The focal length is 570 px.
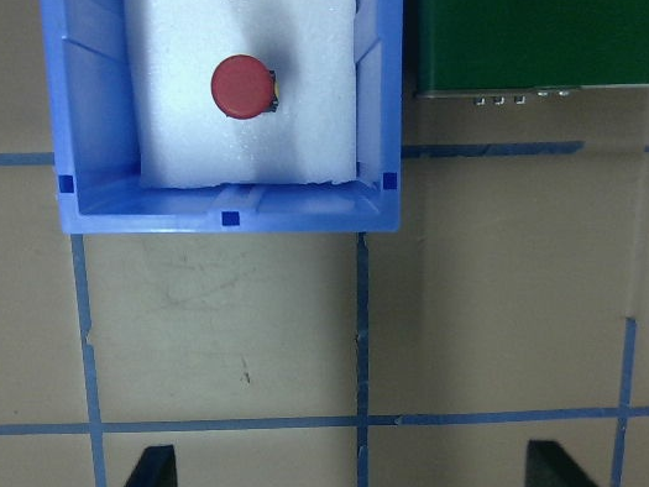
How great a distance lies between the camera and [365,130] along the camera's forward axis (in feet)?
1.31

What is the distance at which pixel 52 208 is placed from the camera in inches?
18.35

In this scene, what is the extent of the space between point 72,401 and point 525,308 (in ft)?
1.34

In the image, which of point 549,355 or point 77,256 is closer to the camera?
point 77,256

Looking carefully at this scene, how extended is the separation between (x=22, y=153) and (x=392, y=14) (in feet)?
1.04

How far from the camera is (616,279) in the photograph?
1.668 ft

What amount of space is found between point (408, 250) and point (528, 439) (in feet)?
0.70

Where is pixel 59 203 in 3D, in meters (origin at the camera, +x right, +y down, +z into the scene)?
(-0.153, -0.023, 0.326)

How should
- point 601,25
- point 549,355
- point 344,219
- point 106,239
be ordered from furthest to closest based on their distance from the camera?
point 549,355 > point 106,239 > point 601,25 > point 344,219

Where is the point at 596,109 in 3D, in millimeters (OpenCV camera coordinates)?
(222, -110, 480)

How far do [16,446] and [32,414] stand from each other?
3.6 cm

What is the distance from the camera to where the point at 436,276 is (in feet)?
1.63

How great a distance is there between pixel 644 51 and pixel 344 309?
0.959 feet

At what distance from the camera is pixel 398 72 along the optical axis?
12.99 inches

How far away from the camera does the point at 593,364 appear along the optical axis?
20.55 inches

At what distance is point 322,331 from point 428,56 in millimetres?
242

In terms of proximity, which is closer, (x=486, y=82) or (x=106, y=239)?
(x=486, y=82)

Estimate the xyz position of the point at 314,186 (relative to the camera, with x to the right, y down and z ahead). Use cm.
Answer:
(-0.8, -4.5, 45.0)

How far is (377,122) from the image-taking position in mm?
347

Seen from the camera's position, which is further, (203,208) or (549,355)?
(549,355)

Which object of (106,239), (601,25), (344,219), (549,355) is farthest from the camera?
(549,355)

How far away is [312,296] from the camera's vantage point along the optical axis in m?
0.49

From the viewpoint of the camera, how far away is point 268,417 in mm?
512
